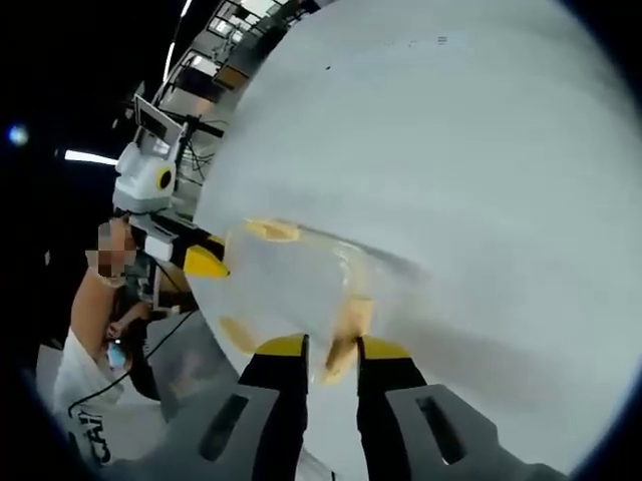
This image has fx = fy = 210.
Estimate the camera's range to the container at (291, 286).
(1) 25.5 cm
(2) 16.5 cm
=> (1) 25.5 cm
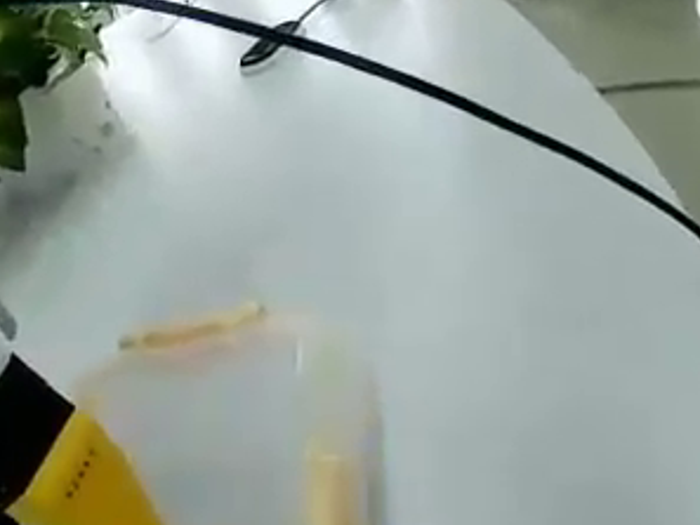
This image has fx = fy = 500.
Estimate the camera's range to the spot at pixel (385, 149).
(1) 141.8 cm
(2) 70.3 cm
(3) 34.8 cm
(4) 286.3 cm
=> (3) 34.8 cm
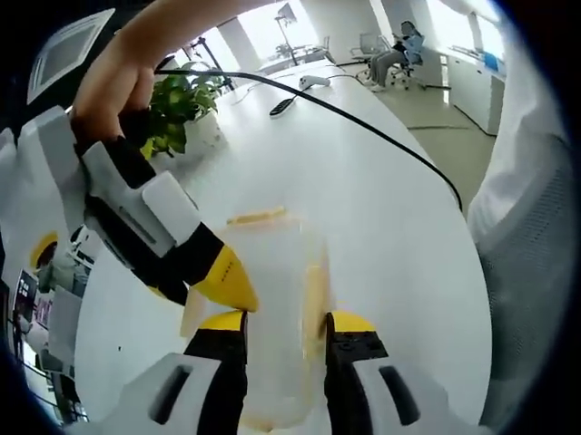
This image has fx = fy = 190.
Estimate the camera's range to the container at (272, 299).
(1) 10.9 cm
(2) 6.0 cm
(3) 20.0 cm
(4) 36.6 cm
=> (3) 20.0 cm
